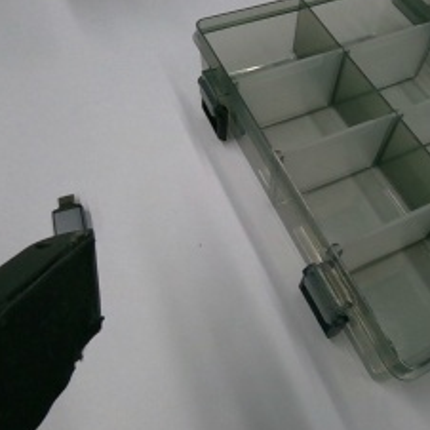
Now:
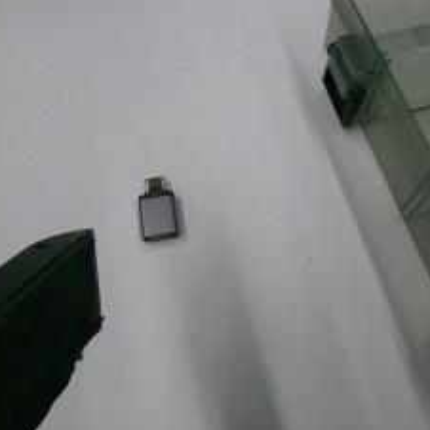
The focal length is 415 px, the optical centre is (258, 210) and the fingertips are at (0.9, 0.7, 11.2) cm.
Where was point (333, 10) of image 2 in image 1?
[200, 52]
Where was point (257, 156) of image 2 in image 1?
[152, 171]
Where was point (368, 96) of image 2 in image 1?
[230, 112]
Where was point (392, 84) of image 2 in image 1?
[241, 100]
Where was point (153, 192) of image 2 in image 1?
[64, 206]
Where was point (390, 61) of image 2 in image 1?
[238, 84]
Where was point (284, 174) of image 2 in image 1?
[175, 182]
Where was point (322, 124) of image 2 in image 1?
[205, 141]
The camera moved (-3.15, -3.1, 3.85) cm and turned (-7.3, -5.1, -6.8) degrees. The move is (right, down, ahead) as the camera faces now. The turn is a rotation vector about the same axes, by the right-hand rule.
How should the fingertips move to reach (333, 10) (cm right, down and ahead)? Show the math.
Match in image 1: (200, 52)
Lens distortion: small
With the camera's turn undone = (200, 52) rotated by (7.3, 5.1, 6.8) degrees = (258, -15)
Shift in x = 258 - 333 = -75 px
Pixels from centre = 258 - 258 = 0 px
Depth = (focal length × move right - pixels from centre × move ahead) / shift = (415 × (-3.15) - 0 × 3.85) / (-75) = (-1307.25 - 0) / (-75) = -1307.25 / (-75) = 17.4 cm
Right of the camera = (x - centre x) × depth / focal length = (333 - 258) × 17.4 / 415 = 3.1 cm
Down from the camera = (y - centre y) × depth / focal length = (10 - 210) × 17.4 / 415 = -8.4 cm
From the fingertips = (right, down, depth) - fingertips = (3.1, -8.4, 17.4) - (0.9, 0.7, 11.2) = (2.2, -9.1, 6.2) cm
Is that point where the fingertips would close? no
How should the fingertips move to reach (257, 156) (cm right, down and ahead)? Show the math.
Match in image 1: (152, 171)
Lens distortion: small
With the camera's turn undone = (152, 171) rotated by (7.3, 5.1, 6.8) degrees = (197, 108)
Shift in x = 197 - 257 = -60 px
Pixels from centre = 197 - 258 = -61 px
Depth = (focal length × move right - pixels from centre × move ahead) / shift = (415 × (-3.15) - (-61) × 3.85) / (-60) = (-1307.25 - (-234.85)) / (-60) = -1072.4 / (-60) = 17.9 cm
Right of the camera = (x - centre x) × depth / focal length = (257 - 258) × 17.9 / 415 = 0.0 cm
Down from the camera = (y - centre y) × depth / focal length = (156 - 210) × 17.9 / 415 = -2.3 cm
From the fingertips = (right, down, depth) - fingertips = (0.0, -2.3, 17.9) - (0.9, 0.7, 11.2) = (-0.9, -3.0, 6.7) cm
Is that point where the fingertips would close? no
